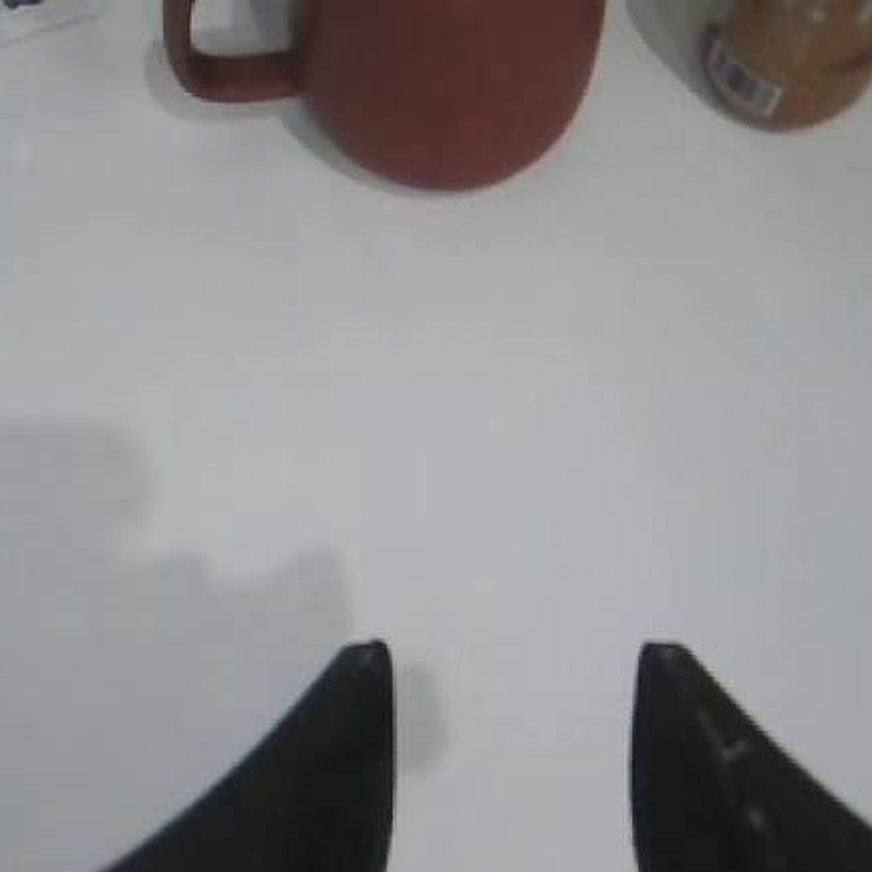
The remaining forward travel before the fingers are even with the handle at (x=260, y=75) is 207 mm.
In the camera picture, the vertical way to aim at the handle at (x=260, y=75) is up.
Centering the tool tip on the handle at (x=260, y=75) calls for a sideways translation of 71 mm left.
